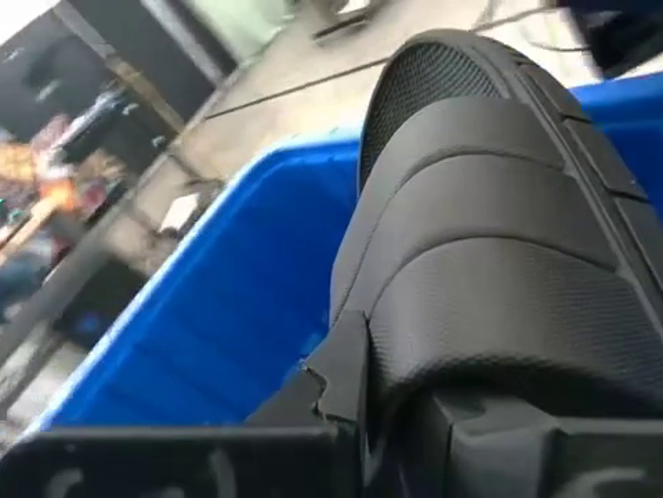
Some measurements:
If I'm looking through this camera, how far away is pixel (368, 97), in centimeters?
about 293.5 centimeters
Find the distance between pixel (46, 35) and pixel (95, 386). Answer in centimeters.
about 296.0 centimeters
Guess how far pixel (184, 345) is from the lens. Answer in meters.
about 0.308 meters
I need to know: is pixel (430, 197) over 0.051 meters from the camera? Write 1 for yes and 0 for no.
1
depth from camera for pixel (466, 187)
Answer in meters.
about 0.101 meters
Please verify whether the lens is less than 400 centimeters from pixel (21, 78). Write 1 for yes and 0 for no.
1
